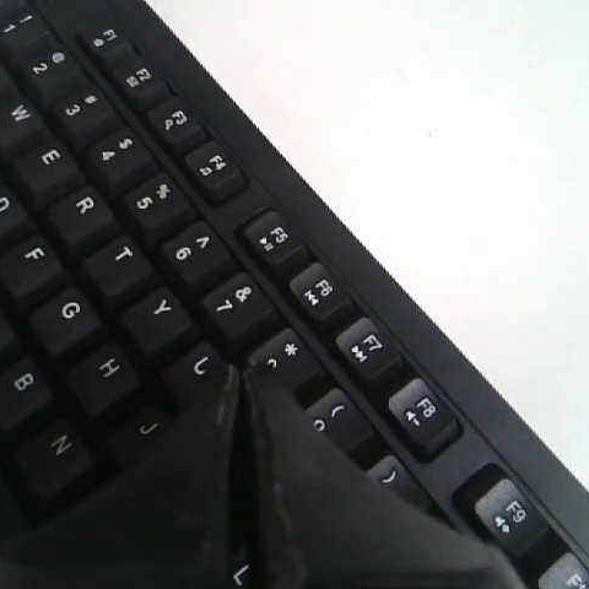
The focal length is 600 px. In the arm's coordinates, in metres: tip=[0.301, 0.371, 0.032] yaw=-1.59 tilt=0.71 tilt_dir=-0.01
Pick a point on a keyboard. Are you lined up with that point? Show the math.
Keyboard: pixel (76, 233)
Where the gripper would land, going straight down: (237, 447)
Offset right in the image ≈ -0.043 m
Offset up in the image ≈ 0.055 m
Image right, in the arm's axes = (cos(yaw), sin(yaw)) = (cos(-1.59), sin(-1.59)) = (-0.019, -1.000)
Image up, in the arm's axes = (-sin(yaw), cos(yaw)) = (1.000, -0.019)
Move = offset right × image right + offset up × image up = -0.043 × (-0.019, -1.000) + 0.055 × (1.000, -0.019) = (0.056, 0.042) m
New position = tip + move = (0.301, 0.371) + (0.056, 0.042) = (0.357, 0.413) m
Distance to move = √(0.056² + 0.042²) = 0.070 m
Lined up (within 0.02 m)? 0.070 ≥ 0.02, so no
